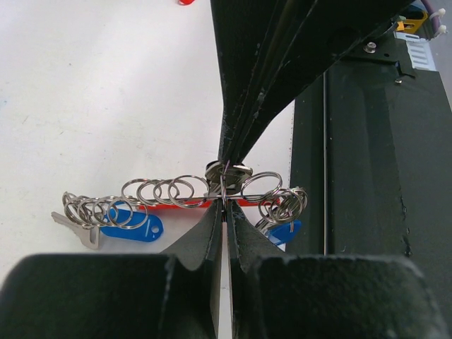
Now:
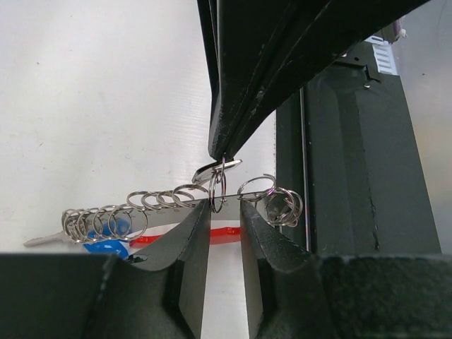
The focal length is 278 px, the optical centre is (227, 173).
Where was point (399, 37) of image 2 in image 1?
[439, 34]
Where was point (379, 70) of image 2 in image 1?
[414, 67]
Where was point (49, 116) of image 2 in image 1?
[72, 108]
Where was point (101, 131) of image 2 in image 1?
[117, 122]
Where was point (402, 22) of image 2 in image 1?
[441, 18]
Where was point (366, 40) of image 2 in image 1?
[399, 37]
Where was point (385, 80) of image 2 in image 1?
[420, 76]
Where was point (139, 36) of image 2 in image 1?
[163, 39]
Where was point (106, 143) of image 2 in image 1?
[120, 133]
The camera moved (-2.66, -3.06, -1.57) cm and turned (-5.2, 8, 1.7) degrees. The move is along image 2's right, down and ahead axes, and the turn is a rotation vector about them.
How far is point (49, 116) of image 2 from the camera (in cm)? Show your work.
Match in image 1: (72, 108)
Lens distortion: small
Corrected for the turn = (72, 108) rotated by (5.2, -8, -1.7) degrees = (9, 79)
Disparity in x = 9 - 49 = -40 px
Pixels from centre = 9 - 227 = -218 px
Depth = (focal length * move right - pixels from centre * move ahead) / disparity = (278 * (-2.66) - (-218) * (-1.57)) / (-40) = (-739.48 - 342.26) / (-40) = -1081.74 / (-40) = 27.0 cm
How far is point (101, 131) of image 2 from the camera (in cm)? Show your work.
Match in image 1: (117, 122)
Lens distortion: small
Corrected for the turn = (117, 122) rotated by (5.2, -8, -1.7) degrees = (64, 95)
Disparity in x = 64 - 101 = -37 px
Pixels from centre = 64 - 227 = -163 px
Depth = (focal length * move right - pixels from centre * move ahead) / disparity = (278 * (-2.66) - (-163) * (-1.57)) / (-37) = (-739.48 - 255.91) / (-37) = -995.39 / (-37) = 26.9 cm
